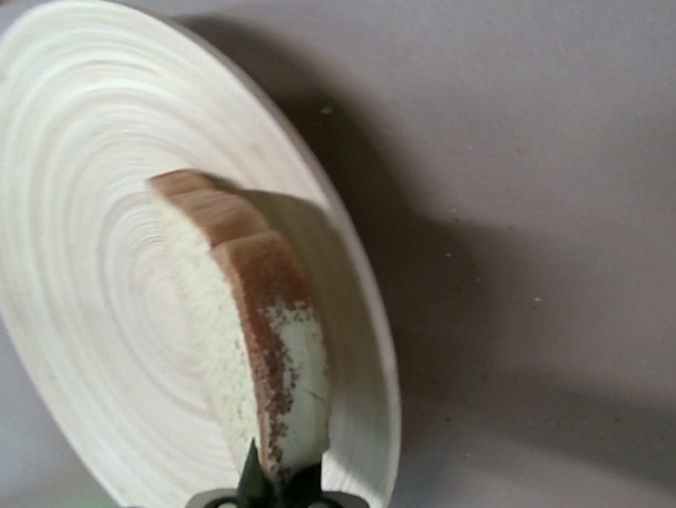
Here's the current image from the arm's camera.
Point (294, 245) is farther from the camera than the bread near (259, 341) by 7.1 centimeters.
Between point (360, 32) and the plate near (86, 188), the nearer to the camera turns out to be point (360, 32).
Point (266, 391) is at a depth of 12.2 centimeters.
